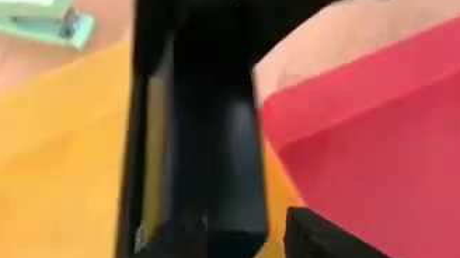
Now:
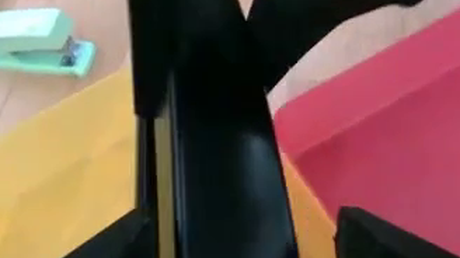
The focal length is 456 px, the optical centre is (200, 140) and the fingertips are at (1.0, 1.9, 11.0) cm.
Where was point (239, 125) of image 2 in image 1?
[227, 89]
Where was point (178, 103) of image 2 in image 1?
[175, 65]
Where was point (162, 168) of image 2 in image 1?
[154, 127]
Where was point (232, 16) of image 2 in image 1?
out of view
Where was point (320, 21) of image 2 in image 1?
[309, 2]
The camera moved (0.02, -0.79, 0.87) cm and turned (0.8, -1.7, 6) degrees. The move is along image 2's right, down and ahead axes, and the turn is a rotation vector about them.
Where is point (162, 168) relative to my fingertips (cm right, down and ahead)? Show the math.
Same point in image 1: (154, 127)
Lens distortion: small
With the camera's turn undone = (154, 127) rotated by (-0.8, 1.7, -6) degrees = (167, 138)
Disparity in y = 138 - 168 = -30 px
Pixels from centre = 138 - 140 = -2 px
Depth = (focal length * move down - pixels from centre * move ahead) / disparity = (456 * (-0.79) - (-2) * 0.87) / (-30) = (-360.24 - (-1.74)) / (-30) = -358.5 / (-30) = 11.9 cm
Right of the camera = (x - centre x) * depth / focal length = (162 - 200) * 11.9 / 456 = -1.0 cm
Down from the camera = (y - centre y) * depth / focal length = (168 - 140) * 11.9 / 456 = 0.7 cm
From the fingertips = (right, down, depth) - fingertips = (-1.0, 0.7, 11.9) - (1.0, 1.9, 11.0) = (-2.0, -1.2, 0.9) cm
Would closing now pinch that exact spot? maybe
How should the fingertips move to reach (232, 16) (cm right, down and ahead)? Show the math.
Same point in image 1: out of view, so can't triangulate
Depth: about 15.6 cm
Right of the camera = (x - centre x) * depth / focal length = (232 - 200) * 15.6 / 456 = 1.1 cm
Down from the camera = (y - centre y) * depth / focal length = (16 - 140) * 15.6 / 456 = -4.2 cm
From the fingertips = (right, down, depth) - fingertips = (1.1, -4.2, 15.6) - (1.0, 1.9, 11.0) = (0.1, -6.1, 4.6) cm
Would closing now pinch that exact spot? no
